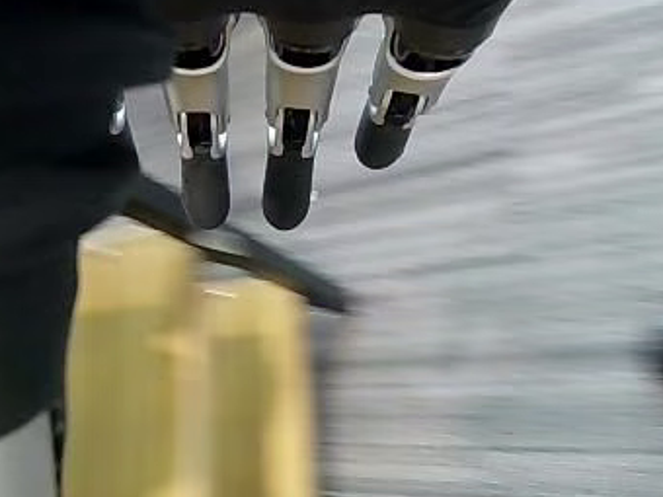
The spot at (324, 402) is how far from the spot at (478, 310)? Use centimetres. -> roughly 18.6cm
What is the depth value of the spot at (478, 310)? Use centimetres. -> About 61.1cm from the camera.
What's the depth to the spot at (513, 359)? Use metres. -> About 0.589m from the camera.
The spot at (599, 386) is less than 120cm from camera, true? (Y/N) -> Y
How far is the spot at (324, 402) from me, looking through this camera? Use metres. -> 0.642m or so.
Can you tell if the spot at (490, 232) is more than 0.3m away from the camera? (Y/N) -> Y
